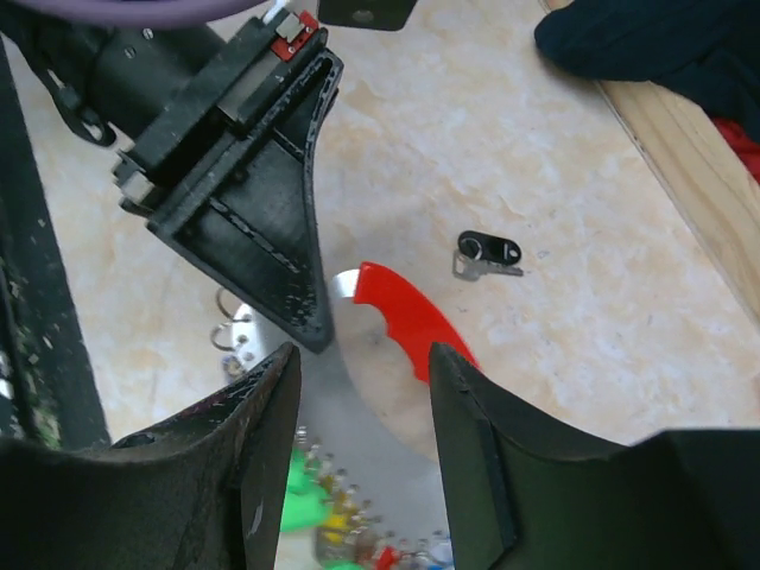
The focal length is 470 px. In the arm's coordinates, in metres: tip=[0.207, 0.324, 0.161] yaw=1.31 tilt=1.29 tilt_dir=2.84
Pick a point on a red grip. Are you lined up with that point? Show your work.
Red grip: at (418, 325)
Going straight down, the gripper lands at: (347, 394)
Gap right in the image ≈ 0.031 m
Gap up in the image ≈ 0.030 m
Image right, in the arm's axes = (cos(yaw), sin(yaw)) = (cos(1.31), sin(1.31)) = (0.258, 0.966)
Image up, in the arm's axes = (-sin(yaw), cos(yaw)) = (-0.966, 0.258)
Move = gap right × image right + gap up × image up = 0.031 × (0.258, 0.966) + 0.030 × (-0.966, 0.258) = (-0.021, 0.038) m
Goal = tip + move = (0.207, 0.324) + (-0.021, 0.038) = (0.186, 0.362) m
Distance to move = √((-0.021)² + 0.038²) = 0.043 m
Lined up (within 0.02 m)? 0.043 ≥ 0.02, so no
